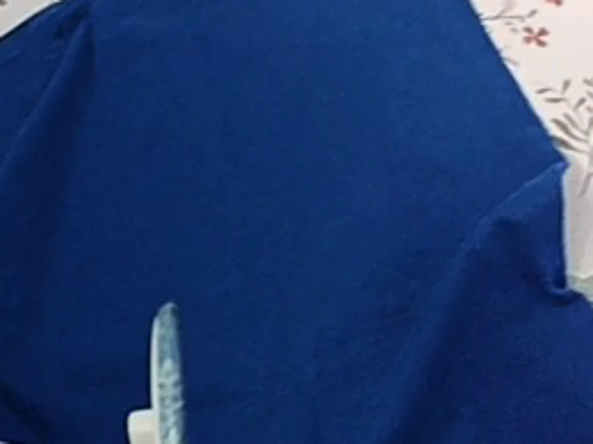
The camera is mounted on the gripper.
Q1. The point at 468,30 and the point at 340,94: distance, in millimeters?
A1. About 61 mm, straight-line.

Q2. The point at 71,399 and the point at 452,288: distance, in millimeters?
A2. About 123 mm, straight-line.

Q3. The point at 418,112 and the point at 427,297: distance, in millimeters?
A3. About 75 mm, straight-line.

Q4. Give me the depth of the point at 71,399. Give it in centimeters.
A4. Depth: 23.7 cm.

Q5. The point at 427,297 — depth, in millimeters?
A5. The depth is 244 mm.

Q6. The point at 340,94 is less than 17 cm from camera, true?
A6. nope

